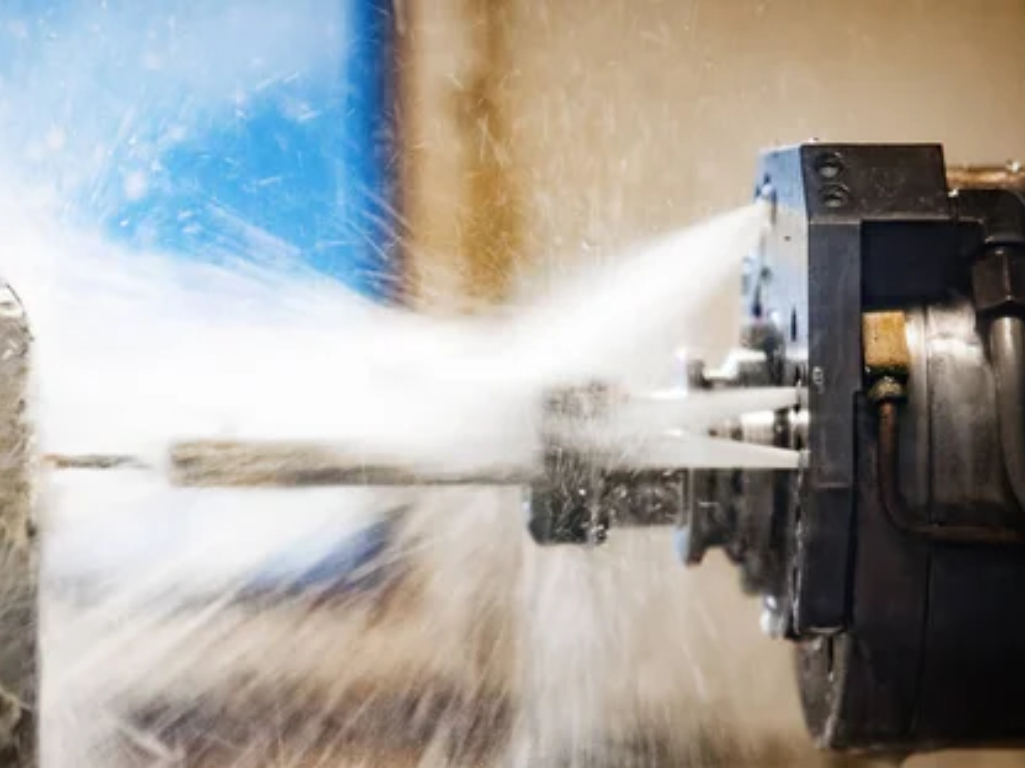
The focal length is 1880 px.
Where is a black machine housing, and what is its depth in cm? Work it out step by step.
Pixel: (949, 510)
Edge pixels: (930, 146), (969, 742)
Size in the image = √((969 - 930)² + (742 - 146)²) = 597 px
Actual size ≈ 25.0 cm
Distance = focal length · actual size / size in the image = 1880 · 25.0 / 597 = 78.7 cm
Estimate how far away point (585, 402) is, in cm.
83.5
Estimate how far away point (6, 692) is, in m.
0.775
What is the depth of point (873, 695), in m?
0.798
